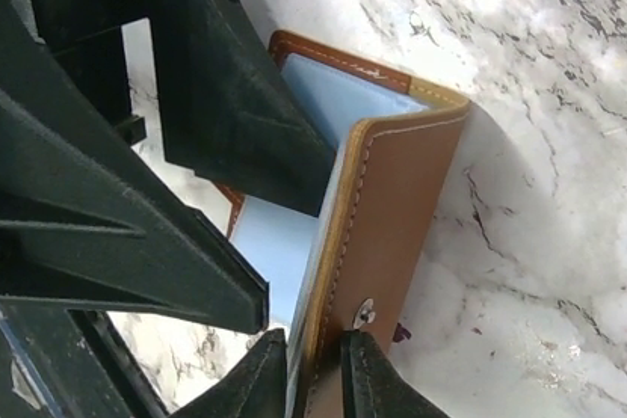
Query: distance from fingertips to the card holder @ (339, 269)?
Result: 2.1 cm.
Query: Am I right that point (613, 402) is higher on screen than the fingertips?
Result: No.
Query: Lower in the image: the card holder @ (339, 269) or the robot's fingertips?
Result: The robot's fingertips.
